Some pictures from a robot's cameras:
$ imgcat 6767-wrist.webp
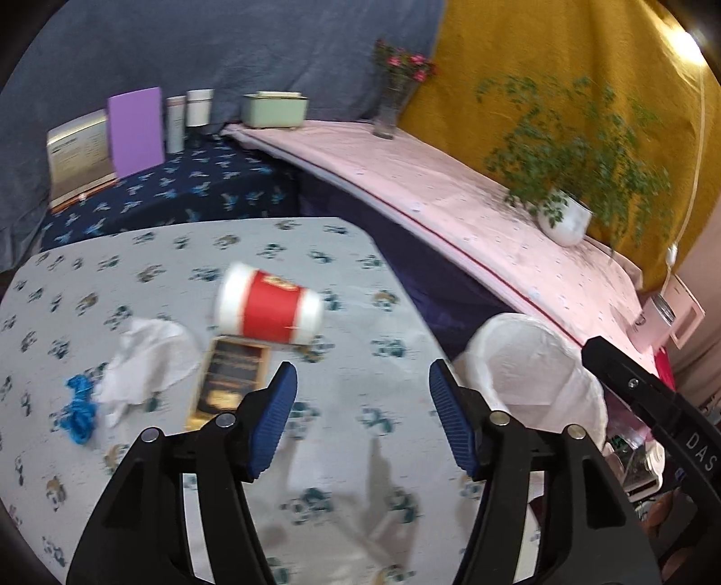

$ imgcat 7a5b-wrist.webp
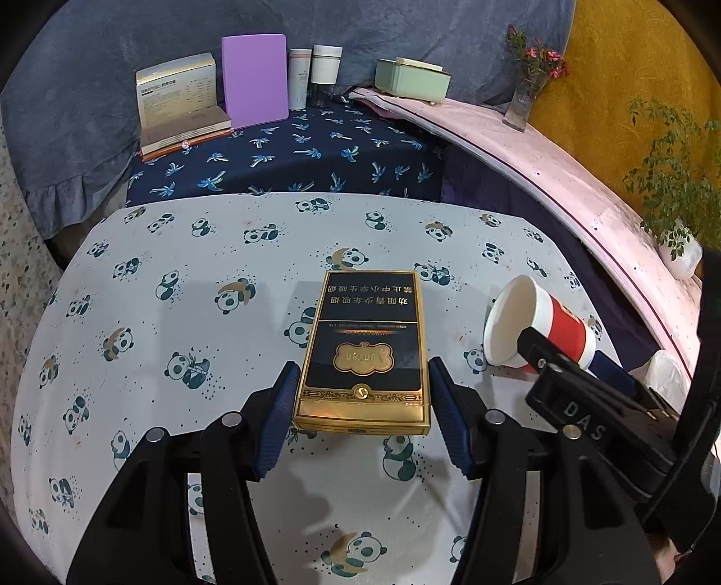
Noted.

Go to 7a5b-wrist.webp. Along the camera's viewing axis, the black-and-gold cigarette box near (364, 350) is twelve centimetres out.
